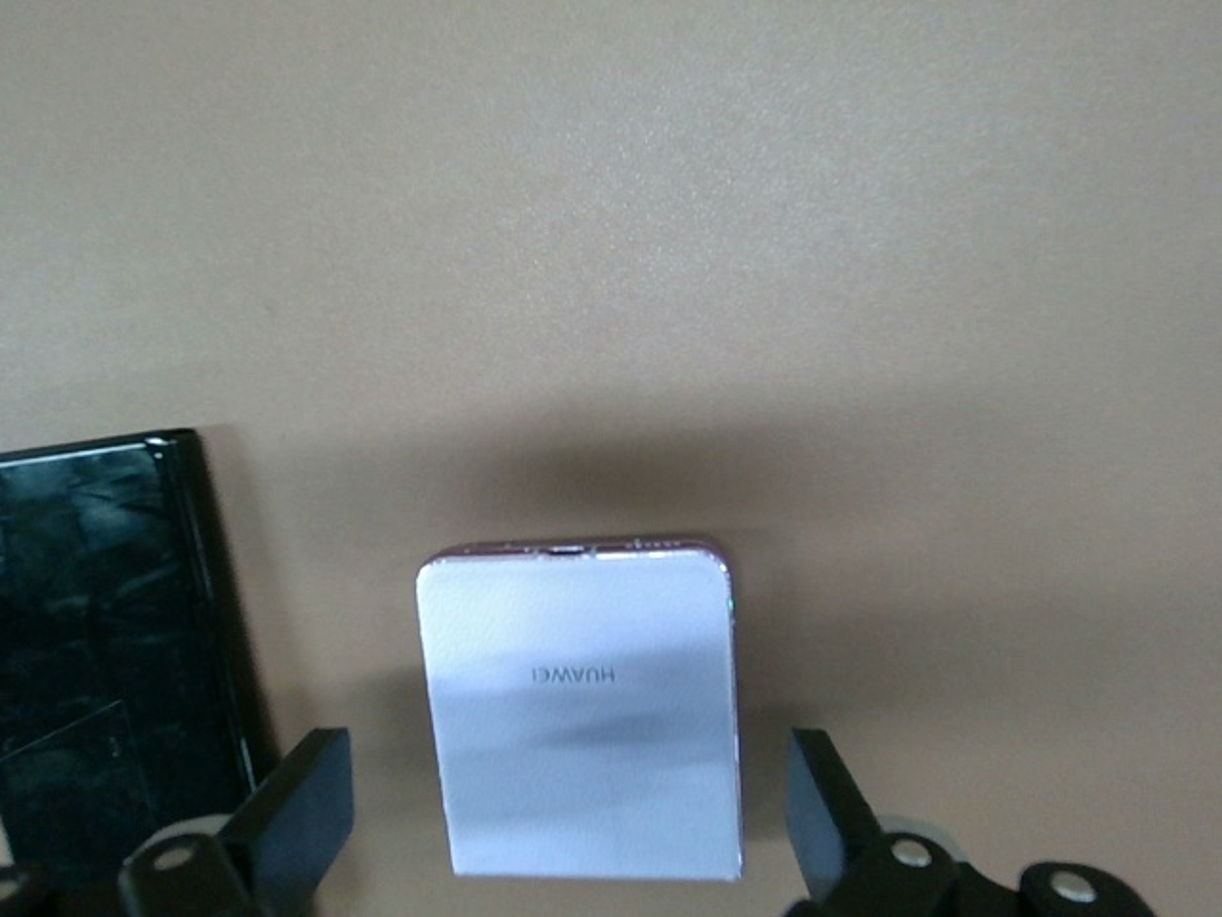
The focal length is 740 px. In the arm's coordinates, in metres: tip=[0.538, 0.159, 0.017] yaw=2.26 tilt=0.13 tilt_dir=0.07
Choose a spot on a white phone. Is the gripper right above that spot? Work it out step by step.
White phone: pixel (579, 658)
Going straight down, the gripper lands at: (576, 721)
Error right in the image ~ 0.001 m
Error up in the image ~ 0.016 m
Image right, in the arm's axes = (cos(yaw), sin(yaw)) = (cos(2.26), sin(2.26)) = (-0.636, 0.772)
Image up, in the arm's axes = (-sin(yaw), cos(yaw)) = (-0.772, -0.636)
Move = error right * image right + error up * image up = 0.001 * (-0.636, 0.772) + 0.016 * (-0.772, -0.636) = (-0.013, -0.009) m
Target = tip + move = (0.538, 0.159) + (-0.013, -0.009) = (0.525, 0.150) m
Distance to move = sqrt((-0.013)**2 + (-0.009)**2) = 0.016 m
Lined up (within 0.02 m)? 0.016 < 0.02, so yes
